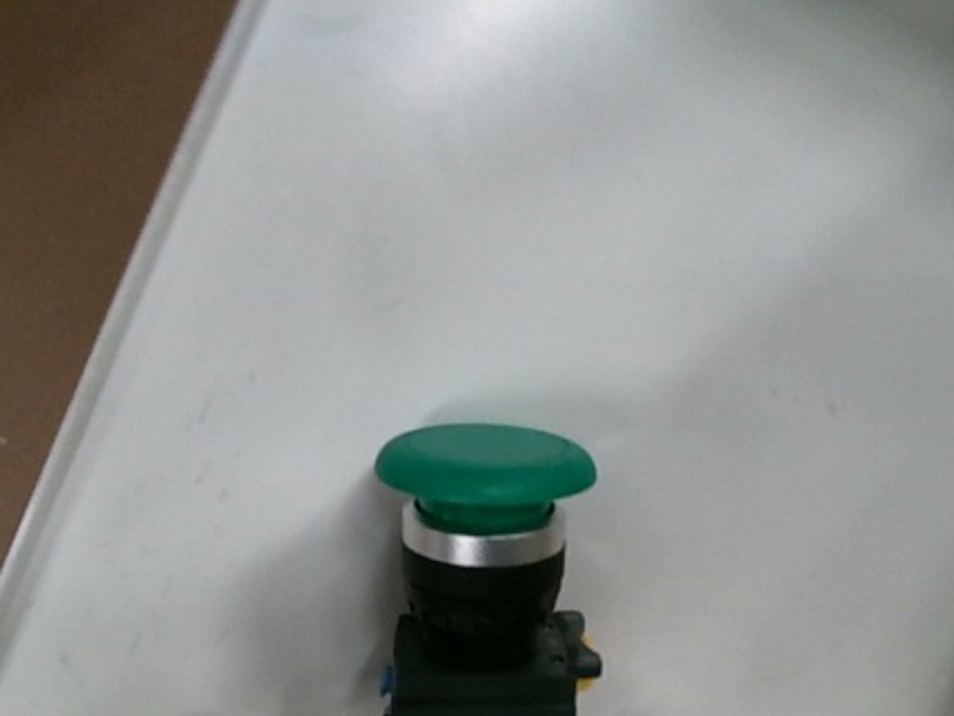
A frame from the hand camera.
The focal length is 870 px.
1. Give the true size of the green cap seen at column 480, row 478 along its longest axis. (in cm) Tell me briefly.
It measures roughly 3.7 centimetres.
